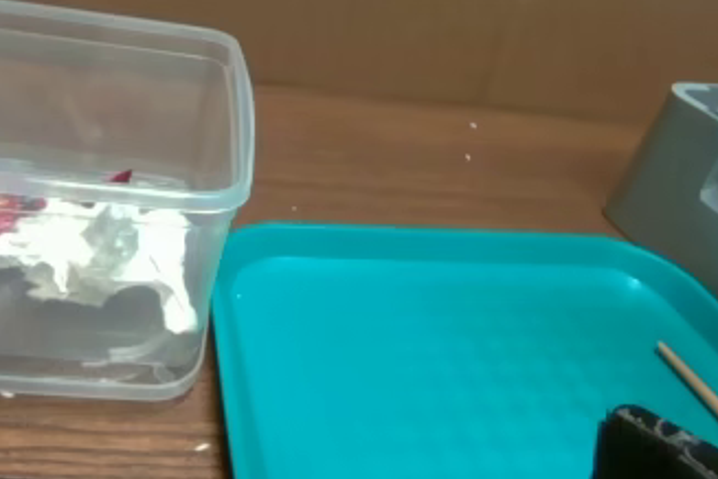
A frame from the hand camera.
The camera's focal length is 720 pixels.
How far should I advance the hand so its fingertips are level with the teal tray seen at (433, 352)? 0.217 m.
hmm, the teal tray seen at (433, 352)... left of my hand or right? Right.
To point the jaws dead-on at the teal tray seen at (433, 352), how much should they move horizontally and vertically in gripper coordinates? 0.090 m right / 0.165 m down.
